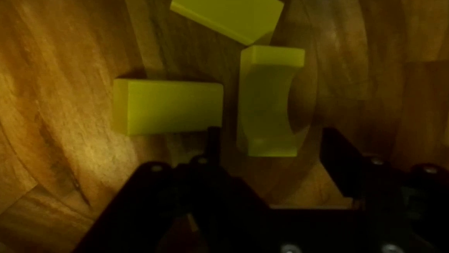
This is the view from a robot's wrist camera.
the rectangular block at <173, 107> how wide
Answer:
2.9 cm.
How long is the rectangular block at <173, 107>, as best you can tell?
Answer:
6.3 cm.
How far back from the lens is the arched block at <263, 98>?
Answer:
17.3 cm.
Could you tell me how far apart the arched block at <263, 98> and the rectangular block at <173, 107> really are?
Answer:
5.4 cm.
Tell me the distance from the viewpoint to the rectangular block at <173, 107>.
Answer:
15.8 cm.
